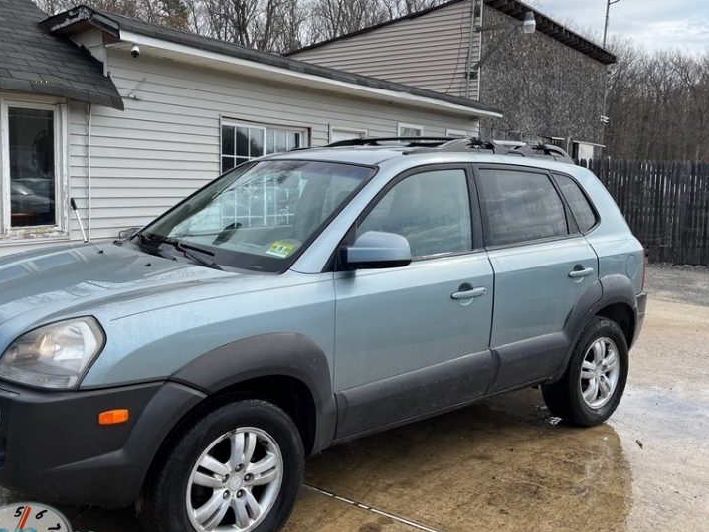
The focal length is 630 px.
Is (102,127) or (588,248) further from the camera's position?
(102,127)

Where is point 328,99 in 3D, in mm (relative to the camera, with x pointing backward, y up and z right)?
(-9799, 2609, -411)

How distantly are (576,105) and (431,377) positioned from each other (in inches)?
729

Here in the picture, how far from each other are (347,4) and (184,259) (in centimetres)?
3523

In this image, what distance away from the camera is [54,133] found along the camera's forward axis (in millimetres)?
6461

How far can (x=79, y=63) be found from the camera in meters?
6.70

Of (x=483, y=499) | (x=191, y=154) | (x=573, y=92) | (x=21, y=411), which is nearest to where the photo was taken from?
(x=21, y=411)

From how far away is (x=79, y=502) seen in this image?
7.51 feet

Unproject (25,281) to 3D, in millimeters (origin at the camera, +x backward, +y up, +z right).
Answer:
(-2775, -72, -1490)

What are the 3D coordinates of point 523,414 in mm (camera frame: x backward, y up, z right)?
(-4736, -1073, 1222)

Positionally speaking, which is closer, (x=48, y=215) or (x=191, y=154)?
(x=48, y=215)

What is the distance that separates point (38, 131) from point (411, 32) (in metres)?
11.4

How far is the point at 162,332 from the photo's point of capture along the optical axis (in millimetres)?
2359

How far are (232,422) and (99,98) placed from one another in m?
5.08

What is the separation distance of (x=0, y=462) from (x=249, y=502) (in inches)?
38.6

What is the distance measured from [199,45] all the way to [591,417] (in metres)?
5.67

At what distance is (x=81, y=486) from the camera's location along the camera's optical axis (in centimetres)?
224

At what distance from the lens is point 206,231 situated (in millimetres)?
3414

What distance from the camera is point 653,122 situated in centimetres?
3833

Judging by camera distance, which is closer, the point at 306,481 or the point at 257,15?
the point at 306,481

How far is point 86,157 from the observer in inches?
267

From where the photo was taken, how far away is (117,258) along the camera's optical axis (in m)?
3.13

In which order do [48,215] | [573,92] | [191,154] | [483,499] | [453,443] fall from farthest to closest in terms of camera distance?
[573,92], [191,154], [48,215], [453,443], [483,499]
